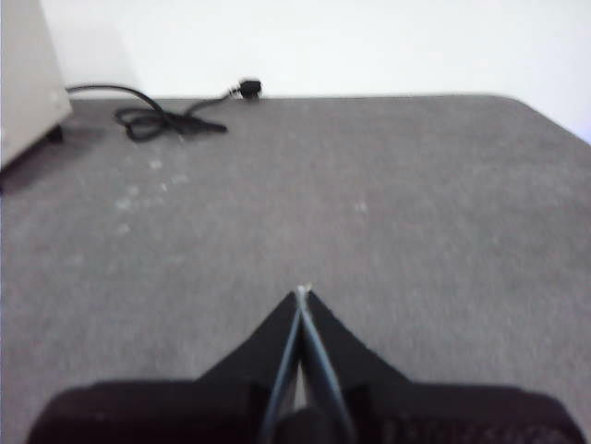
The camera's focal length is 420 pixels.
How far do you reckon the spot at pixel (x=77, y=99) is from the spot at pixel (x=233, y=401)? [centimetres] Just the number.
77.6
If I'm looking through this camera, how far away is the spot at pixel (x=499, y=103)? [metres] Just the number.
0.708
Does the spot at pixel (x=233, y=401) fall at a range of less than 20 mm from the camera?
No
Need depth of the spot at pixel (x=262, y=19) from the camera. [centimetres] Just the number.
65.9
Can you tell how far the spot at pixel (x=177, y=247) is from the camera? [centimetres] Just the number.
35.6
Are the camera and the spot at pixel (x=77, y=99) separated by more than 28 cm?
Yes
